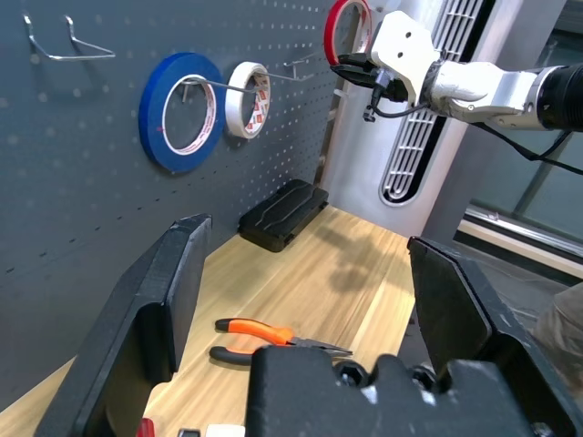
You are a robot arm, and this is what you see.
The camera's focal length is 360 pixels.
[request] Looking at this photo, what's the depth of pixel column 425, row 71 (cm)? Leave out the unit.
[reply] 43.5
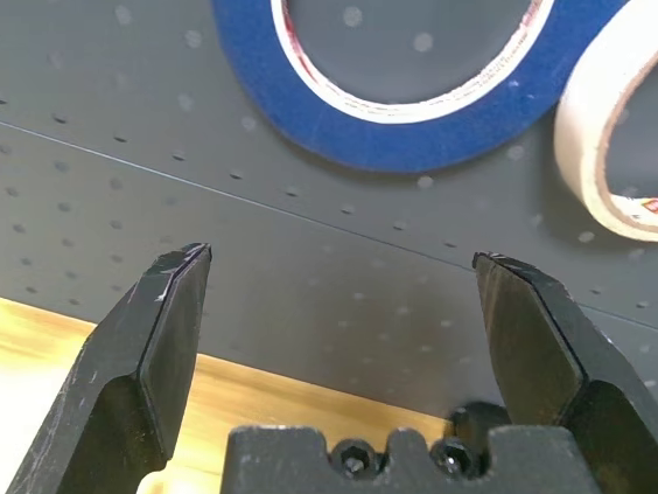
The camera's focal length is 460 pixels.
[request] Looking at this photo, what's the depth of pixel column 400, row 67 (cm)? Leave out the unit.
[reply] 15.2
